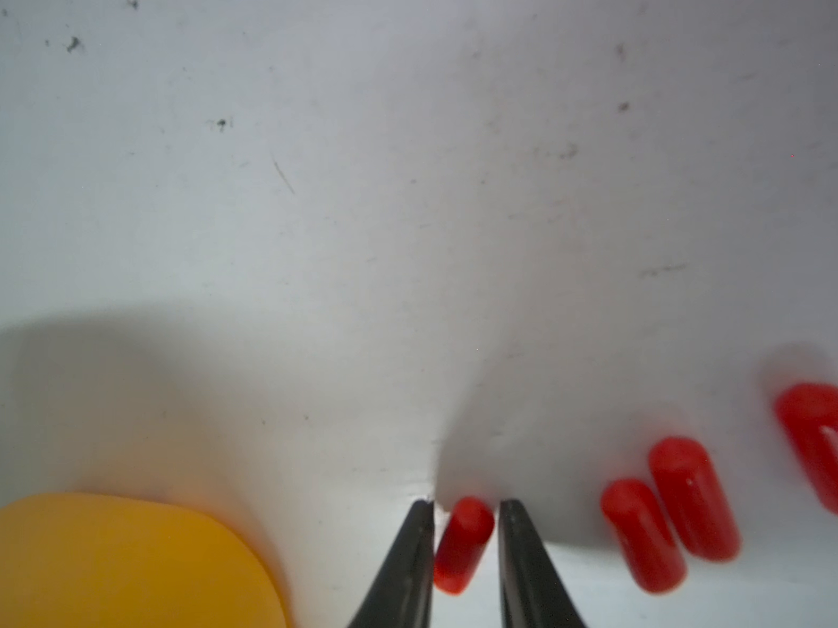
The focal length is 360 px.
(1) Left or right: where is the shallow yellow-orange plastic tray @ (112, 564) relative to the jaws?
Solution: Left.
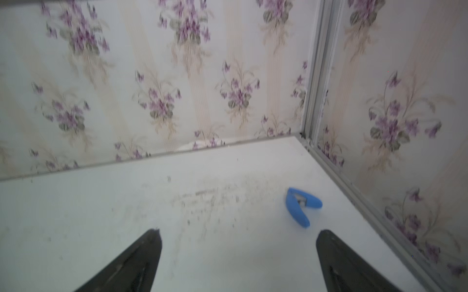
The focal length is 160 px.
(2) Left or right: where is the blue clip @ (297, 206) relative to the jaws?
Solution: Right.
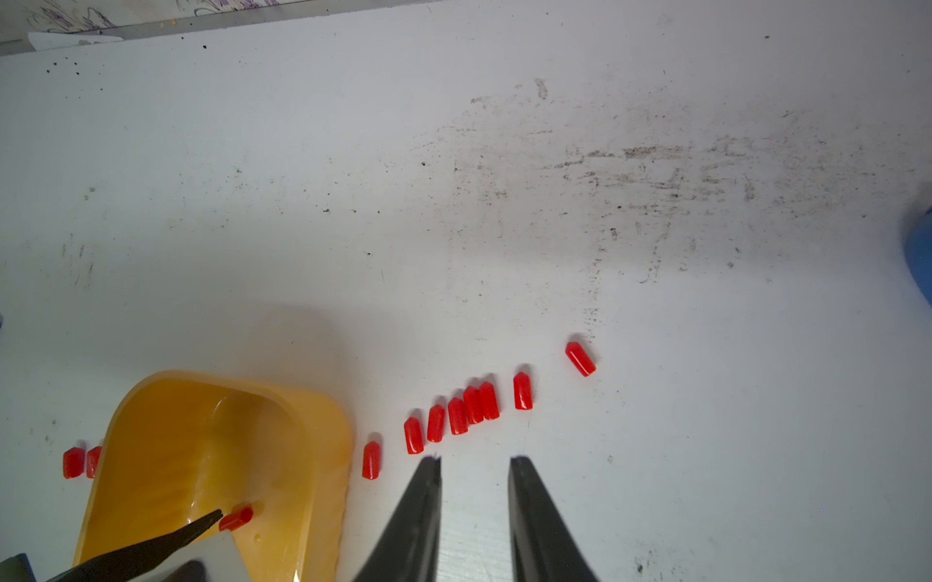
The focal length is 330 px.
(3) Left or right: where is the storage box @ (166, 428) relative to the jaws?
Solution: Left.
